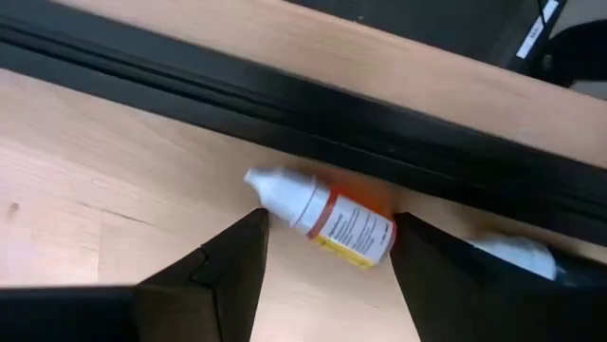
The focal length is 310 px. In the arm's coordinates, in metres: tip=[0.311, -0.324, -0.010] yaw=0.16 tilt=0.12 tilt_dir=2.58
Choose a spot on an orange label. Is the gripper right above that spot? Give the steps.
Orange label: pixel (326, 220)
Spot straight below the gripper: (331, 221)
Offset right in the picture ≈ -0.002 m
Offset up in the picture ≈ 0.008 m
Picture right, in the arm's axes = (cos(yaw), sin(yaw)) = (cos(0.16), sin(0.16)) = (0.987, 0.159)
Picture up, in the arm's axes = (-sin(yaw), cos(yaw)) = (-0.159, 0.987)
Move = offset right · picture right + offset up · picture up = -0.002 · (0.987, 0.159) + 0.008 · (-0.159, 0.987) = (-0.003, 0.008) m
Target = tip + move = (0.311, -0.324) + (-0.003, 0.008) = (0.308, -0.316) m
Distance to move = √((-0.003)² + 0.008²) = 0.009 m
Lined up (within 0.02 m)? 0.009 < 0.02, so yes
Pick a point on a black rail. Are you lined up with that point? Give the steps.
Black rail: pixel (284, 104)
Spot straight below the gripper: (331, 221)
Offset right in the picture ≈ -0.014 m
Offset up in the picture ≈ 0.041 m
Picture right, in the arm's axes = (cos(yaw), sin(yaw)) = (cos(0.16), sin(0.16)) = (0.987, 0.159)
Picture up, in the arm's axes = (-sin(yaw), cos(yaw)) = (-0.159, 0.987)
Move = offset right · picture right + offset up · picture up = -0.014 · (0.987, 0.159) + 0.041 · (-0.159, 0.987) = (-0.020, 0.038) m
Target = tip + move = (0.311, -0.324) + (-0.020, 0.038) = (0.291, -0.286) m
Distance to move = √((-0.020)² + 0.038²) = 0.043 m
Lined up (within 0.02 m)? 0.043 ≥ 0.02, so no
